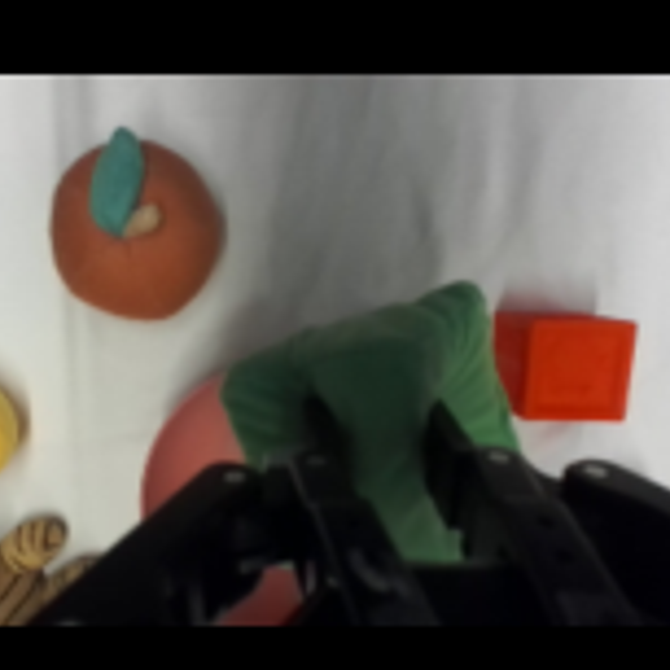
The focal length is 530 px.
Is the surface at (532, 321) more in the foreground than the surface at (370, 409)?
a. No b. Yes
a
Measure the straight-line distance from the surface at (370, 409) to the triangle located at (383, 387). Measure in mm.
7 millimetres
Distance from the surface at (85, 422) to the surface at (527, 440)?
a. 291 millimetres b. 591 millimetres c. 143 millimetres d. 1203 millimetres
a
